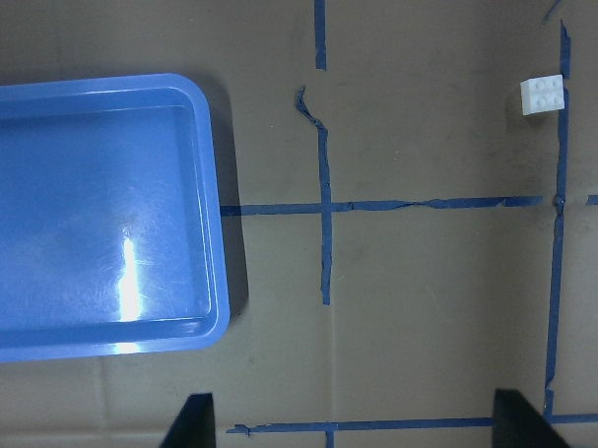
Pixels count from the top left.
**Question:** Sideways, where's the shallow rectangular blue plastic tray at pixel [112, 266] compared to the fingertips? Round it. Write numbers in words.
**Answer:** Nine inches to the left

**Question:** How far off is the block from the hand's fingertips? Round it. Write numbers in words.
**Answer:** Fifteen inches

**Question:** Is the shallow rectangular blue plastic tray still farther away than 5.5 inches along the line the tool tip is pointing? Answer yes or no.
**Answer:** Yes

